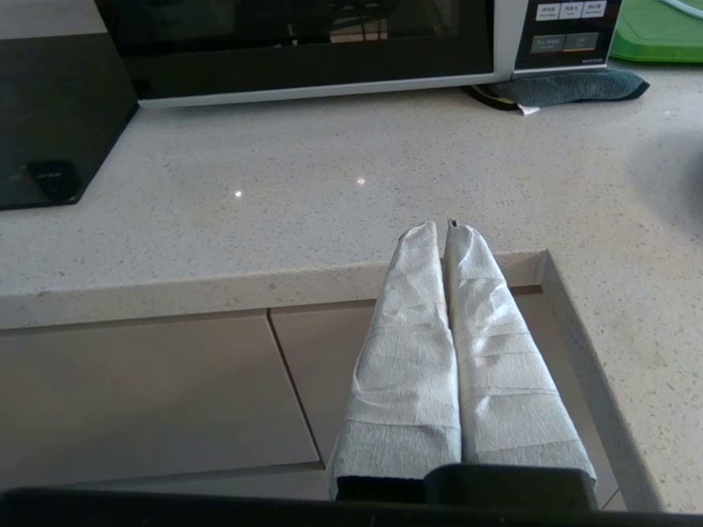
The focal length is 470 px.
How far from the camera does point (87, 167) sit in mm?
470

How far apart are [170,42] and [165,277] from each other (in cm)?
24.0

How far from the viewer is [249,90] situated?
1.584 feet

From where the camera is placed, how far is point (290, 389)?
1.492 feet

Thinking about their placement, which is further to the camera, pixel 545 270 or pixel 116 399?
pixel 116 399

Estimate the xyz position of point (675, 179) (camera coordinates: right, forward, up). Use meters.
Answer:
(0.261, 0.356, 0.068)

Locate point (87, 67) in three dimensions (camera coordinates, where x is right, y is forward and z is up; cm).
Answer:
(-34.7, 65.4, 25.9)

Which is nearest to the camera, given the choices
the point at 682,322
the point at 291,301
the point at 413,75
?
the point at 682,322

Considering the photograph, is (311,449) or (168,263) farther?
(311,449)

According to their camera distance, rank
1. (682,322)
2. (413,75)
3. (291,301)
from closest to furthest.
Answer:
(682,322)
(291,301)
(413,75)

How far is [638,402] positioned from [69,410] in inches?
18.79

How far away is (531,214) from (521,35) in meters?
0.199

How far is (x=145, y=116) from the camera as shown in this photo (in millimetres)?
539

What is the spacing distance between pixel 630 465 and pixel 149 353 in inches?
14.30

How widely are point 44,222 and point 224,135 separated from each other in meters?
0.174

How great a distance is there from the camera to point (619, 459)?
24.5 cm

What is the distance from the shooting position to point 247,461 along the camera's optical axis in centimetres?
55.6

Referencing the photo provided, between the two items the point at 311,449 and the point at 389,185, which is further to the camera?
the point at 311,449

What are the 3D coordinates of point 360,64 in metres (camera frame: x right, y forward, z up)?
(0.010, 0.458, 0.193)

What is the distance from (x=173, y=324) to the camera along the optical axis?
388 mm

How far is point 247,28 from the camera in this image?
44.2cm

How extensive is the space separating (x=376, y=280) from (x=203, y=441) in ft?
0.995

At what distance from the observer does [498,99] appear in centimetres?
46.0
